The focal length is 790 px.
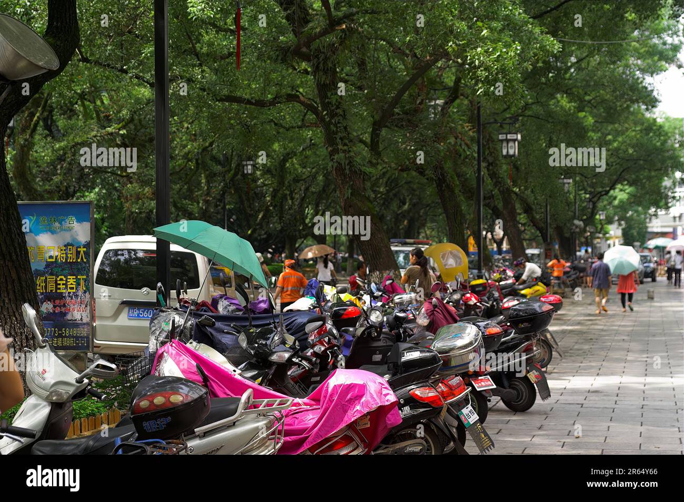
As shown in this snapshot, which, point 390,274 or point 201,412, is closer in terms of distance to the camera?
point 201,412

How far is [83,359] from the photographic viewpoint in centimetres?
812

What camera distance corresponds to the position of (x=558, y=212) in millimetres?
37406

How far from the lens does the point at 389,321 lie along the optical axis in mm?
8055

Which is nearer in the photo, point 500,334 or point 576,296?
point 500,334

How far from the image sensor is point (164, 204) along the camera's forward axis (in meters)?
7.84

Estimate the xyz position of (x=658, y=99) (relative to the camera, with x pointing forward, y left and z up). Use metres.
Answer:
(32.38, -13.01, 6.23)

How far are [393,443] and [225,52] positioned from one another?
12364mm

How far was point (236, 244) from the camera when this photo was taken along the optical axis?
23.3ft

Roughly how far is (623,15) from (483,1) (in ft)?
23.5

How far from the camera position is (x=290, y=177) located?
36.8m

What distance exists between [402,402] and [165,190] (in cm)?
363

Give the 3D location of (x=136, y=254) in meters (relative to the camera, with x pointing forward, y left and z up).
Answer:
(11.91, 3.12, -0.06)

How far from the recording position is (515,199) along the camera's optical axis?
37.4 m

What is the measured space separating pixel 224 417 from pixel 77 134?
21975 mm

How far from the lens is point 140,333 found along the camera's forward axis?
11.3 m

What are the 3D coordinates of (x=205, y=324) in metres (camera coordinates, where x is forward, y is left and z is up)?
(7.20, 1.24, -0.67)

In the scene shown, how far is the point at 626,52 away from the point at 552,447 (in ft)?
77.6

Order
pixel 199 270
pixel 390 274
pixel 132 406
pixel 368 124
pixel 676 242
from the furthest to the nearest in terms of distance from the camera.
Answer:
1. pixel 676 242
2. pixel 368 124
3. pixel 390 274
4. pixel 199 270
5. pixel 132 406

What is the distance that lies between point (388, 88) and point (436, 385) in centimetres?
1245

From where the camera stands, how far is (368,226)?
594 inches

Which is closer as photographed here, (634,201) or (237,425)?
(237,425)

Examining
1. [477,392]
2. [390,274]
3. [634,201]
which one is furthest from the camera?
[634,201]
